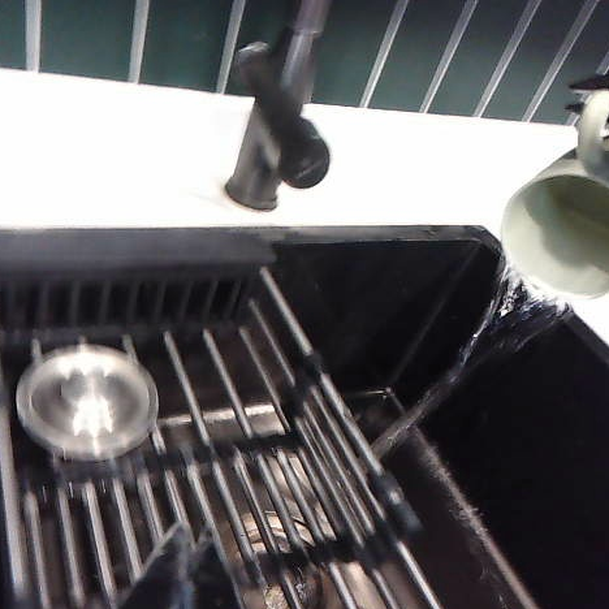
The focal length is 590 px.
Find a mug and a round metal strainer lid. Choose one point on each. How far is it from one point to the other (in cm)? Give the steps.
Mug: at (577, 227), depth ≈ 40.5 cm
Round metal strainer lid: at (86, 400), depth ≈ 36.7 cm
Offset across the image ≈ 34.3 cm
Depth offset = 40.5 - 36.7 = 3.8 cm
Total distance = √(offset across the image² + depth offset²) = √(34.3² + 3.8²) = 34.5 cm
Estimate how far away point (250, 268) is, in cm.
43.6
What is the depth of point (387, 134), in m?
0.606
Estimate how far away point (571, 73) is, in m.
0.658
